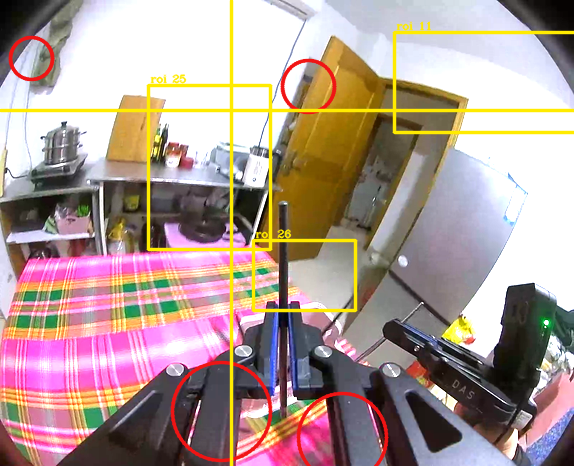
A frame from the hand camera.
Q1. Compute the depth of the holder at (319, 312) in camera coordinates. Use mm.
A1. about 349 millimeters

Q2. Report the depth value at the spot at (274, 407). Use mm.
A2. about 293 millimeters

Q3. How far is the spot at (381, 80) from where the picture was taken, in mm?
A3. about 1405 millimeters

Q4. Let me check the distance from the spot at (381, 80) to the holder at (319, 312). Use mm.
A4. about 2118 millimeters

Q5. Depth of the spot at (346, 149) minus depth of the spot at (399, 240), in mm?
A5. about -1049 millimeters

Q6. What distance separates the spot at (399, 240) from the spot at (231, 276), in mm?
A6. about 2780 millimeters

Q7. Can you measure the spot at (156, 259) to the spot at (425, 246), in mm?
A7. about 1145 millimeters

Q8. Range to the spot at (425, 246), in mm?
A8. about 961 millimeters

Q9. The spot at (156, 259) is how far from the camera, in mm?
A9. about 508 millimeters

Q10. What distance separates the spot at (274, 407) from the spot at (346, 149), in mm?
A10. about 1874 millimeters

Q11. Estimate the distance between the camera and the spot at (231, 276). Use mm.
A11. about 564 millimeters

